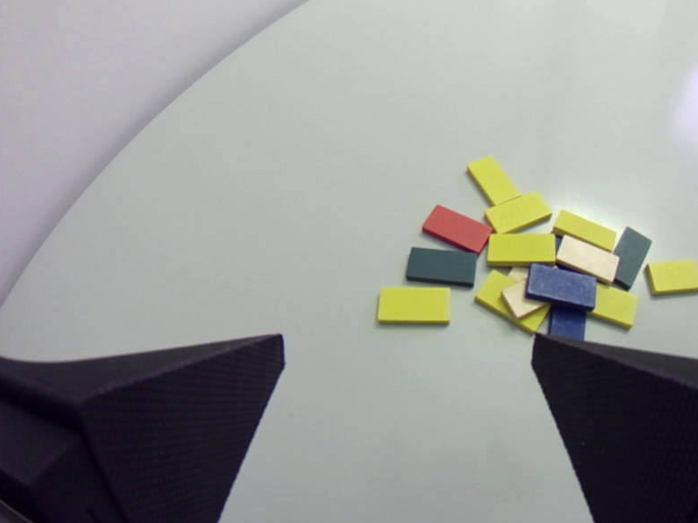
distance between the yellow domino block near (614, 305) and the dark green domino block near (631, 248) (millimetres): 50
